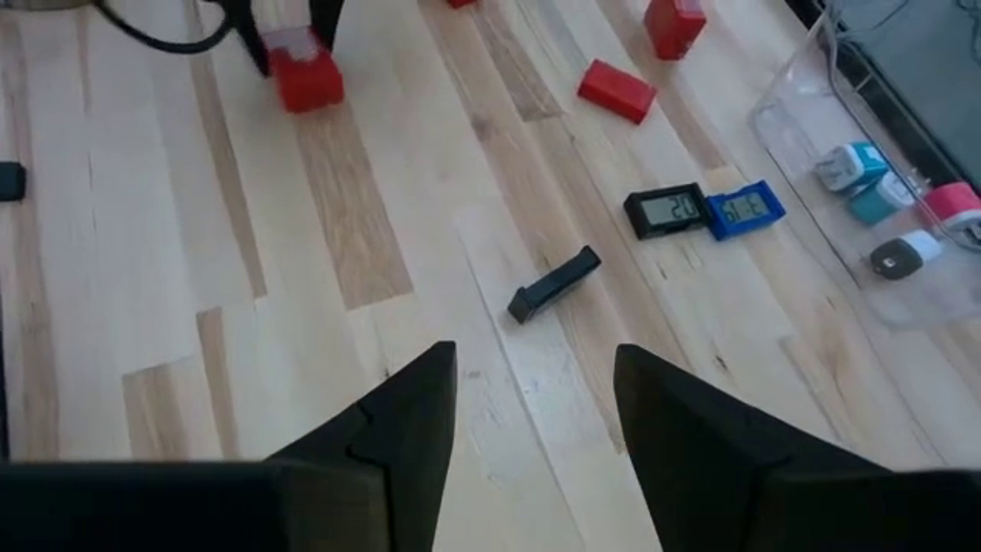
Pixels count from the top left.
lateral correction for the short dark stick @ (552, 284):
Right: 28 mm
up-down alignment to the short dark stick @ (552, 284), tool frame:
Down: 60 mm
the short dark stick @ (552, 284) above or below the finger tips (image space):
Above
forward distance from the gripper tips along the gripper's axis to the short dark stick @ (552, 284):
203 mm
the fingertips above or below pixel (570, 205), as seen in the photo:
Below
